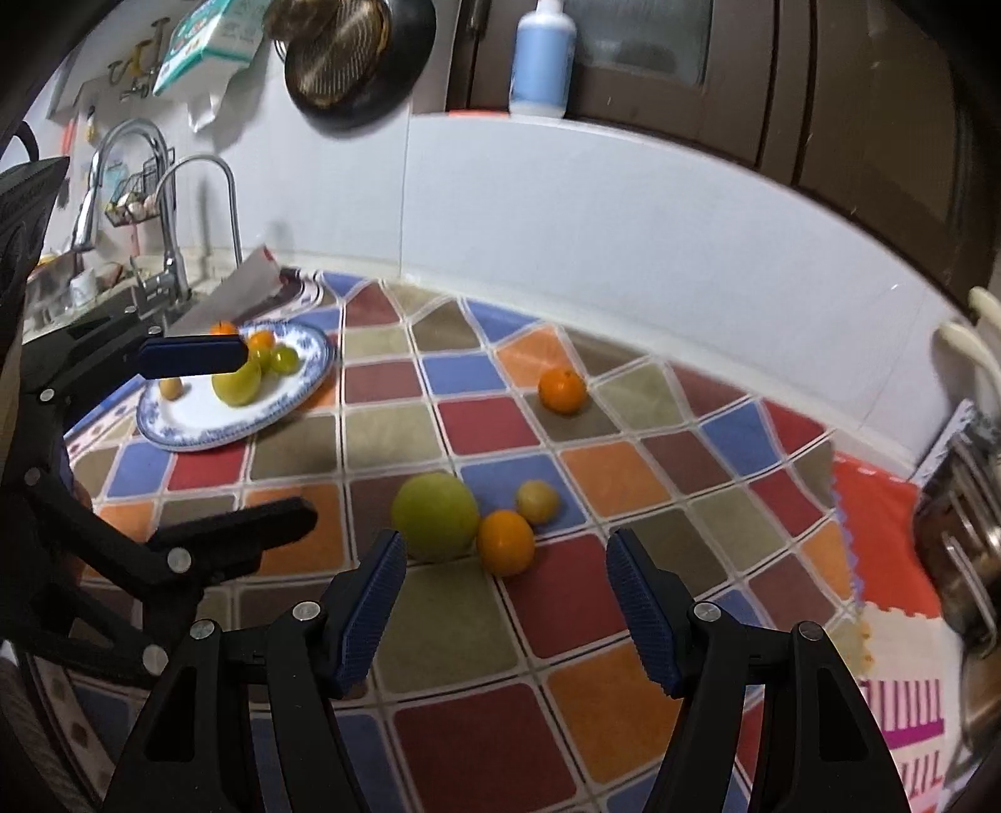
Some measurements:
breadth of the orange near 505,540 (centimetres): 3.1
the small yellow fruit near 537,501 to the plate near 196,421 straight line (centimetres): 29.4
